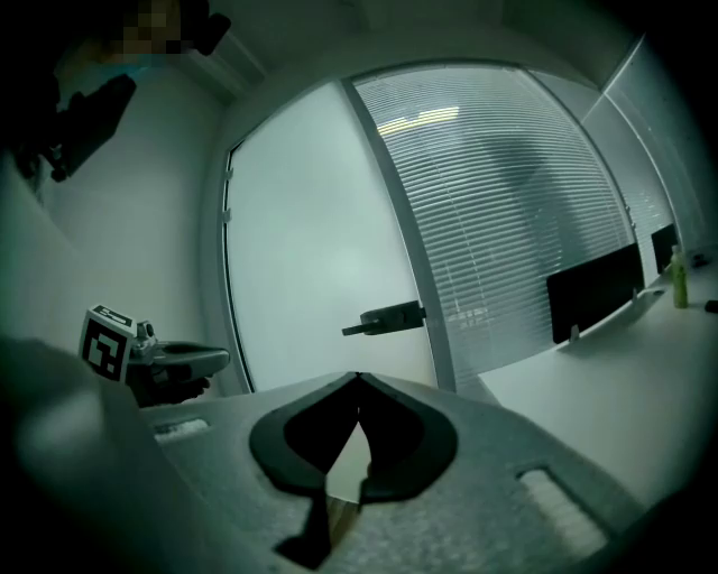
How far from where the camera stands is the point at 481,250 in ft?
1.544

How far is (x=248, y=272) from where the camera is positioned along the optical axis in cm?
72.3

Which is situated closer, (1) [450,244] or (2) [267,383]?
(1) [450,244]

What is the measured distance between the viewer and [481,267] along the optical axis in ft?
1.542

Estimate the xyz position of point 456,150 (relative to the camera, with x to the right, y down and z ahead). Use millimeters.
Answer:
(354, -513, 483)

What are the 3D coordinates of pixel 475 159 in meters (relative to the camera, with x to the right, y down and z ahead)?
(0.419, -0.471, 0.466)

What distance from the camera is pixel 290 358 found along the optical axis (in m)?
0.655

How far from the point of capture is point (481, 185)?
465 mm

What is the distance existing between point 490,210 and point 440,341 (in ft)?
1.553

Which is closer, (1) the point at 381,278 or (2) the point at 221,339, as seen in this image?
(1) the point at 381,278

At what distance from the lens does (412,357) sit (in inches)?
20.58

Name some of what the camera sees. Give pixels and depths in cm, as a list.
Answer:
- handle (387, 320): 44.4 cm

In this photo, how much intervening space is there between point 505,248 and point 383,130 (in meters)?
0.655

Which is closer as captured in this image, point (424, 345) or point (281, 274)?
point (424, 345)

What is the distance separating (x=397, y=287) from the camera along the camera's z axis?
54.0cm

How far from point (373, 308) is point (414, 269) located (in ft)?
0.614

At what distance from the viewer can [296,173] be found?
0.653m

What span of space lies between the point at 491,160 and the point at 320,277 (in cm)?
79.4
